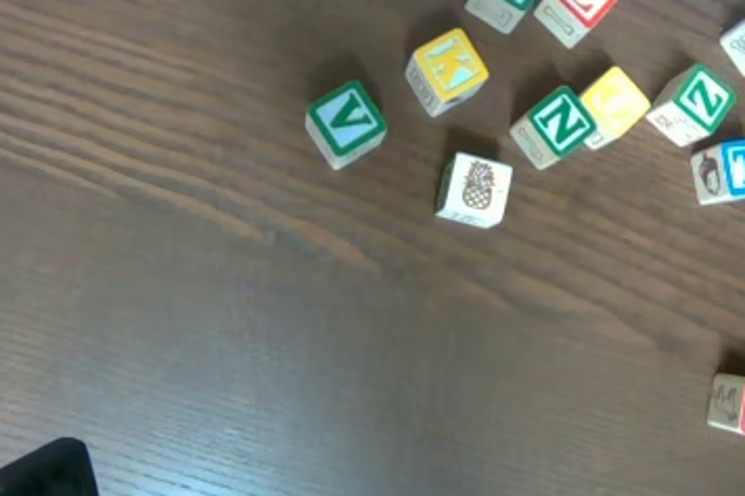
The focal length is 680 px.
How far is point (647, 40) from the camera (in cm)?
40.4
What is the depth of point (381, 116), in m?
0.371
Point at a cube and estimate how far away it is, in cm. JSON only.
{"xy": [344, 120], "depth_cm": 33.6}
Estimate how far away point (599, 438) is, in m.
0.373
